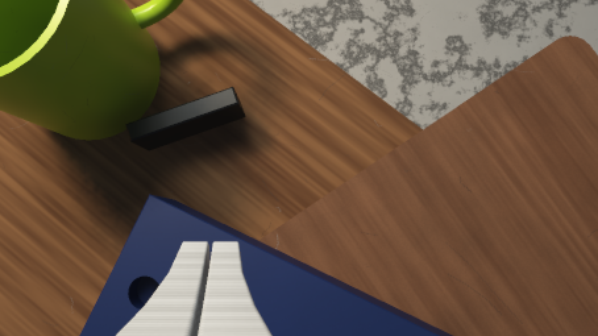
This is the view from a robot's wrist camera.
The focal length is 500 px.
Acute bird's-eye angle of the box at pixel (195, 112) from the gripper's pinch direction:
19 degrees
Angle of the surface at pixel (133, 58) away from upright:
0 degrees
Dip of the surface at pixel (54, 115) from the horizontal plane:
90 degrees
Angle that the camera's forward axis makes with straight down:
7 degrees
